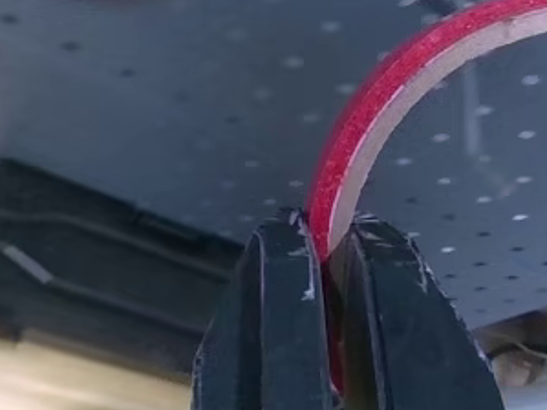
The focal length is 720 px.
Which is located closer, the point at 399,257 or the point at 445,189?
the point at 399,257

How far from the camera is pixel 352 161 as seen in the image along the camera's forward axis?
0.116 meters

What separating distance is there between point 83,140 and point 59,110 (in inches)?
0.86

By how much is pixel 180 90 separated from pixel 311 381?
8.96 inches

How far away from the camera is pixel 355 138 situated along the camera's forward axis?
11.6 centimetres

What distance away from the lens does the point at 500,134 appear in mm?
296

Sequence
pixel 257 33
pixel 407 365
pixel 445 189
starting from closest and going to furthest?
pixel 407 365 < pixel 257 33 < pixel 445 189

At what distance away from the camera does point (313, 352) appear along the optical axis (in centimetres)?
8.9

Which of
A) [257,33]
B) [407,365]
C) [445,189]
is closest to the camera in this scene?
[407,365]

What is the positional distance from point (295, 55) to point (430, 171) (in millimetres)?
91

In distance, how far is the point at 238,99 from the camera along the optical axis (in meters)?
0.298

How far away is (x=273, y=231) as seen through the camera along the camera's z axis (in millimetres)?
111

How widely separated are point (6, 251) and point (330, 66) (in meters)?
0.185

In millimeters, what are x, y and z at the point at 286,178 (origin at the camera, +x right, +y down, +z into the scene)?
(5, -12, 343)

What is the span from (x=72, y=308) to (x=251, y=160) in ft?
0.382

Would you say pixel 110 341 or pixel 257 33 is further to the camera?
pixel 110 341

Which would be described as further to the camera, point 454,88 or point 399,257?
point 454,88

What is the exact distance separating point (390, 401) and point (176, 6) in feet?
0.660

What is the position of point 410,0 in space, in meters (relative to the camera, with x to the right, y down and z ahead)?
(0.045, -0.068, 0.240)

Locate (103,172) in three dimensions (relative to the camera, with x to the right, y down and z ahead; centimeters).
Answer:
(-8.7, -1.6, 36.5)

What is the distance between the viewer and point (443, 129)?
296 mm

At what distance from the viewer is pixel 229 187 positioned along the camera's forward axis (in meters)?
0.359

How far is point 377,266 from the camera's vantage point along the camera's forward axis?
0.345 feet
